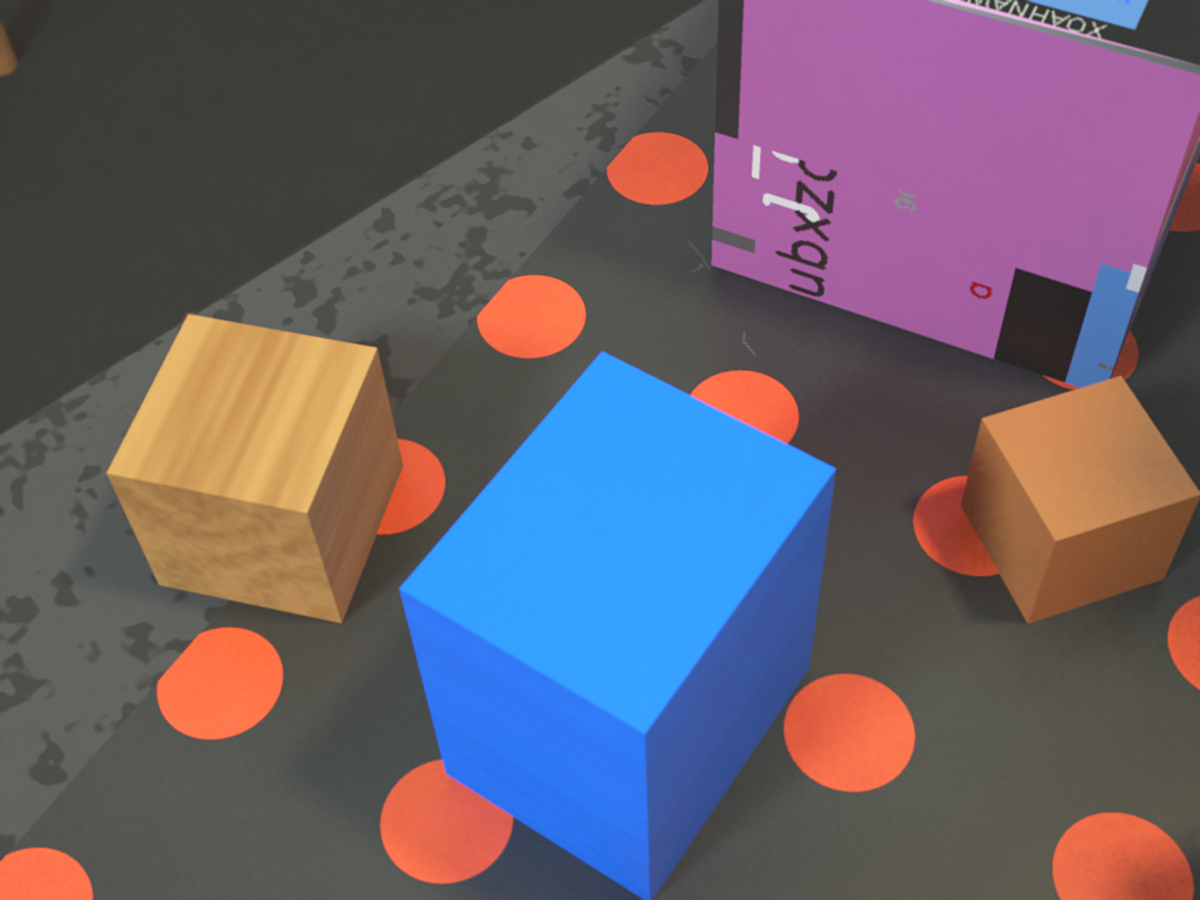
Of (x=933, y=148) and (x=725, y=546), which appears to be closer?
(x=725, y=546)

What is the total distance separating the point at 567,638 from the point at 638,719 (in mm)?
14

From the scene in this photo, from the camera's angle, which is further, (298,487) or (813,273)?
(813,273)

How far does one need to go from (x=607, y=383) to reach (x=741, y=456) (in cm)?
2.1

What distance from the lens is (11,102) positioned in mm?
1559

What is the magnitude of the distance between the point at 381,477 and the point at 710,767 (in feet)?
0.248

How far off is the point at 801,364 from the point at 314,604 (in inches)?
3.66

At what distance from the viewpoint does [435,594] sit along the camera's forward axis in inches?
8.14

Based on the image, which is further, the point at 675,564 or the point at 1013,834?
the point at 1013,834

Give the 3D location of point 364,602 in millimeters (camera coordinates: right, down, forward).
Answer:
(-37, 24, 268)

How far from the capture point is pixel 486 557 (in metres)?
0.210

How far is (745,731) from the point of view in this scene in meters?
0.240

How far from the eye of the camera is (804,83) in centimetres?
26.2

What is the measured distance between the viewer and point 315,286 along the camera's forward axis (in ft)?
1.009

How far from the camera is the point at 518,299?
0.996 feet

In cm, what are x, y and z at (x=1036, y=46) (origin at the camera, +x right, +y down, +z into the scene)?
(6.1, -5.7, 23.8)

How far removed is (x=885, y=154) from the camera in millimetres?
266
